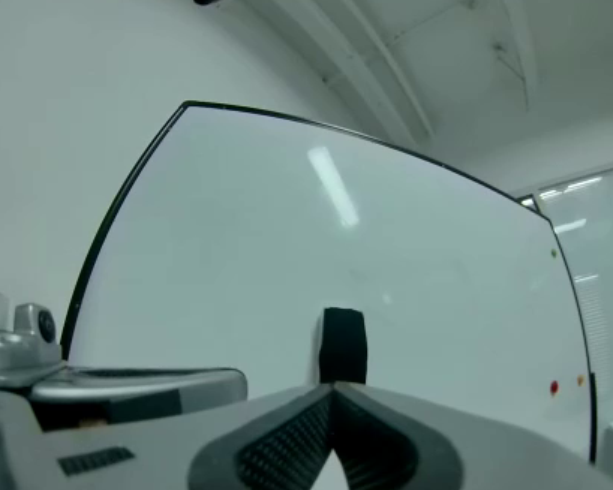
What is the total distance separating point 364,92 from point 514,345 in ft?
6.968

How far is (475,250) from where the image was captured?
1.295 feet

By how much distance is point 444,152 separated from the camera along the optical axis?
6.641ft

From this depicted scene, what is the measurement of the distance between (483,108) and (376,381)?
2.797 metres

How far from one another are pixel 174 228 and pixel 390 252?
12.82 inches

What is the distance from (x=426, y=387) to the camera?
0.821 feet

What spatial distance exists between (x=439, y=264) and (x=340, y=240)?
188mm

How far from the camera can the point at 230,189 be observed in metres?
0.350

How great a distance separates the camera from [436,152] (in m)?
2.087

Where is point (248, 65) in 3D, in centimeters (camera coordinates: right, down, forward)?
(-36.3, -105.3, 115.3)

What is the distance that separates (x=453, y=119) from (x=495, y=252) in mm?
2422

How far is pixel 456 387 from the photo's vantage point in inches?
10.00

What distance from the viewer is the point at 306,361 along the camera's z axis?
9.79 inches

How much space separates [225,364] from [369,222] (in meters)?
0.297

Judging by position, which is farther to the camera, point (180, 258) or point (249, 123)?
point (249, 123)

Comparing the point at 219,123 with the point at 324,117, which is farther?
the point at 324,117

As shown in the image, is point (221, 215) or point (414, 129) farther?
point (414, 129)

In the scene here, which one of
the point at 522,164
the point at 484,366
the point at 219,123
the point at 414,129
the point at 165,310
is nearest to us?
the point at 165,310

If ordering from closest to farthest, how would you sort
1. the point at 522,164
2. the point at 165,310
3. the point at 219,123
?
the point at 165,310 < the point at 219,123 < the point at 522,164

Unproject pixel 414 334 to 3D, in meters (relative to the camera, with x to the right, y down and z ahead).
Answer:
(0.154, 0.129, 0.287)

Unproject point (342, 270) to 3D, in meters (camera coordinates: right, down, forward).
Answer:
(0.051, 0.036, 0.317)

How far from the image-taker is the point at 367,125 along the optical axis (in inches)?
87.01

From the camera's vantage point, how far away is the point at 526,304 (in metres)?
0.357
